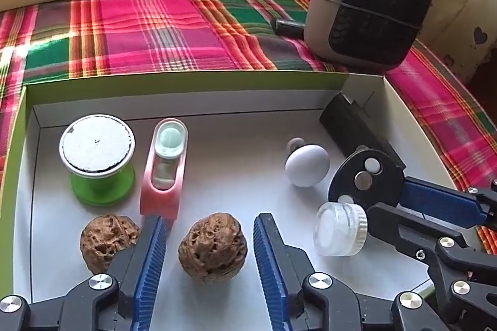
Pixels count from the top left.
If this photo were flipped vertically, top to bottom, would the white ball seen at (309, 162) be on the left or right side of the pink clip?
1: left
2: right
2: right
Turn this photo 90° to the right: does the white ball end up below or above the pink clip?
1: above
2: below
2: below
